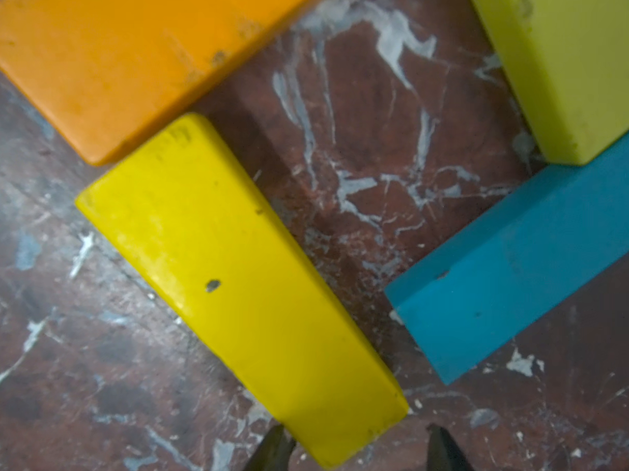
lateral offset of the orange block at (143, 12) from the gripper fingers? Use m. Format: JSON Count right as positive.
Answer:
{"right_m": -0.040}
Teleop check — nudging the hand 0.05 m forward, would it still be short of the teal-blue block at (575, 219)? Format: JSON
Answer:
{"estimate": false}
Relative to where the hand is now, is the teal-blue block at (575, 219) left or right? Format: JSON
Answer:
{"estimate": "right"}
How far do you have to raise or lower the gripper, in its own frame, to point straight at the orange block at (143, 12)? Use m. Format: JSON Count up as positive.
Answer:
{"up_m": 0.094}
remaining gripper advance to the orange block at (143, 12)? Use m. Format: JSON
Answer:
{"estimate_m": 0.013}
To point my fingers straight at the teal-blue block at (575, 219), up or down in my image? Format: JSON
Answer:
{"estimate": "up"}
